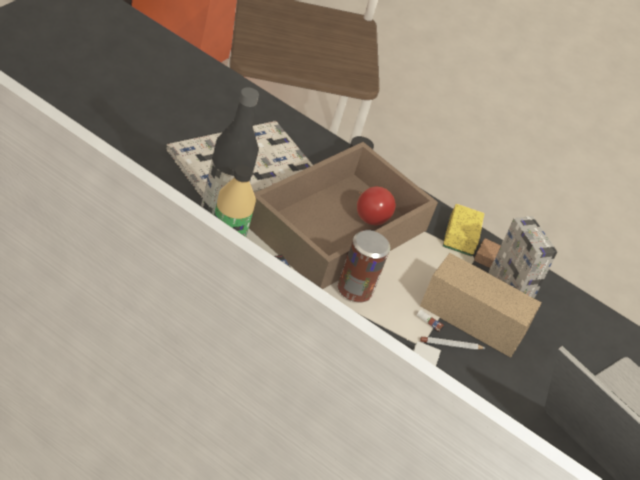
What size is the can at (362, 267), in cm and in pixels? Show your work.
Real size ≈ 13.0 cm
Edge pixels: (350, 300), (376, 232)
Size in the image = √((376 - 350)² + (300 - 232)²) = 73 px
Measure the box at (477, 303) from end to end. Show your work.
Real size ≈ 18.8 cm
Edge pixels: (431, 278), (526, 330)
Size in the image = √((526 - 431)² + (330 - 278)²) = 108 px
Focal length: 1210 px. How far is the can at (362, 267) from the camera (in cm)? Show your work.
Depth = focal length × real size / size in the image = 1210 × 13.0 / 73 = 215.5 cm
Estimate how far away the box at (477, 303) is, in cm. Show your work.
Depth = focal length × real size / size in the image = 1210 × 18.8 / 108 = 210.6 cm
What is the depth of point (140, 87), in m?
2.450
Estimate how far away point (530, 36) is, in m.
4.830
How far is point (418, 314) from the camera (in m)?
2.146
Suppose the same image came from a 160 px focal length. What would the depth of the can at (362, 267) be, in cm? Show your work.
Depth = focal length × real size / size in the image = 160 × 13.0 / 73 = 28.5 cm
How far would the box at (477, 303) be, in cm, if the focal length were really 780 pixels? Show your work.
Depth = focal length × real size / size in the image = 780 × 18.8 / 108 = 135.8 cm
